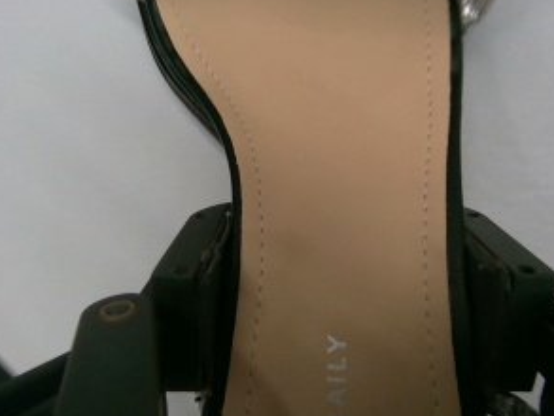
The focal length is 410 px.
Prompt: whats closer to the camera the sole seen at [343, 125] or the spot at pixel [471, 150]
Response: sole seen at [343, 125]

